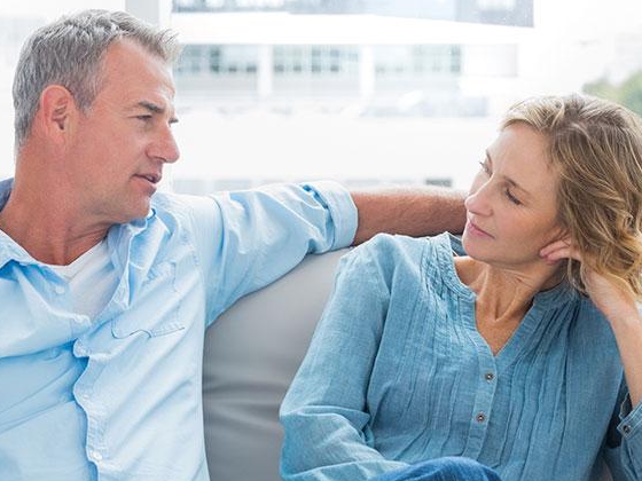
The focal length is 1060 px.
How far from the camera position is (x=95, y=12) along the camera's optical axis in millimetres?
1863

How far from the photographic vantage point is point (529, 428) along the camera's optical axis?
5.40ft

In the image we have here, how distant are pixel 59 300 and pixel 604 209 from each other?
875 mm

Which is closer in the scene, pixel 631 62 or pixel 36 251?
pixel 36 251

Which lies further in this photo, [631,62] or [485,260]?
[631,62]

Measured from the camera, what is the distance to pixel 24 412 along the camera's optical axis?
167 centimetres

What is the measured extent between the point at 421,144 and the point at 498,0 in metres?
0.44

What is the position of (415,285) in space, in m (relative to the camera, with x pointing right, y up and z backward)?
(0.15, -0.07, -1.71)

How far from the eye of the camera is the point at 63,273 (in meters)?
1.80

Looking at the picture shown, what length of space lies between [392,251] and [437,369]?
21 cm

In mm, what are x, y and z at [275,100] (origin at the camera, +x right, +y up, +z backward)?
(-126, 390, -2943)

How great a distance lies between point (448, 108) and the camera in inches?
115

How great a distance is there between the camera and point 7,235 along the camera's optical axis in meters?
1.76

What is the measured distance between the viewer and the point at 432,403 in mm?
1666

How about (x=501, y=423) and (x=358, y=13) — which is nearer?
(x=501, y=423)

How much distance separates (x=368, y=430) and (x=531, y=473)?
26 cm

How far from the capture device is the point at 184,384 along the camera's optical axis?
69.4 inches

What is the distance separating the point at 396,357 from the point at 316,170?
134 centimetres

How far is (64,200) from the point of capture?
1813mm

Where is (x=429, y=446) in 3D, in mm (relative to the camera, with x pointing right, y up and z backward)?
(169, -320, -1658)

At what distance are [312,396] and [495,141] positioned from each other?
1.64 ft
